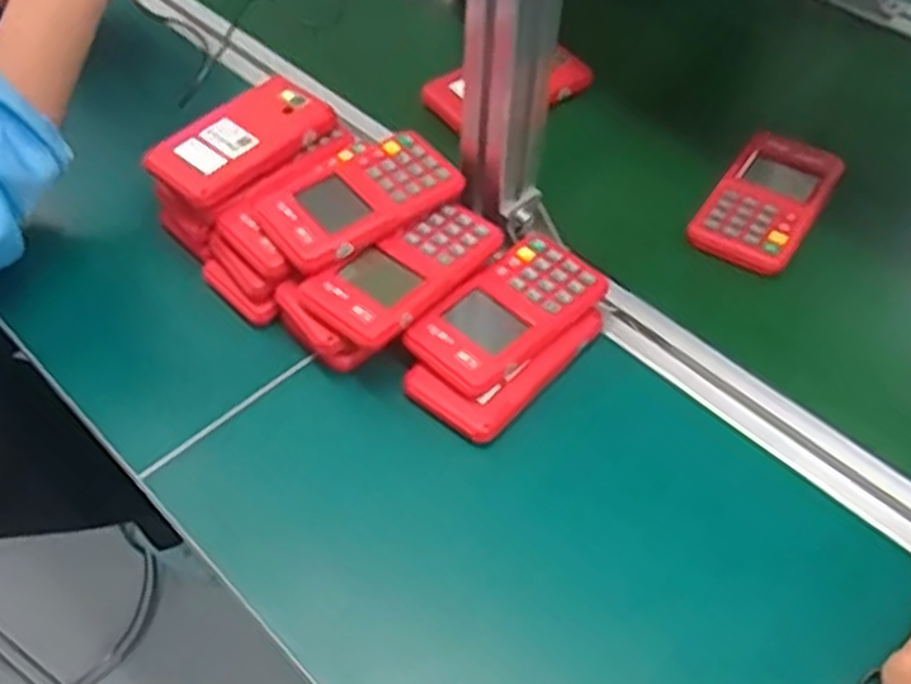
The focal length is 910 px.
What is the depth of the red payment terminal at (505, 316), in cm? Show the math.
Edge pixels: (435, 372), (579, 258)
Actual size: about 11.8 cm
Size in the image = sqrt((579 - 435)^2 + (372 - 258)^2) = 184 px
Distance from the camera = focal length * actual size / size in the image = 910 * 11.8 / 184 = 58.4 cm
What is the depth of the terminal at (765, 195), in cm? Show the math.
Edge pixels: (803, 142), (728, 262)
Actual size: about 10.3 cm
Size in the image = sqrt((803 - 728)^2 + (262 - 142)^2) = 142 px
Distance from the camera = focal length * actual size / size in the image = 910 * 10.3 / 142 = 66.0 cm
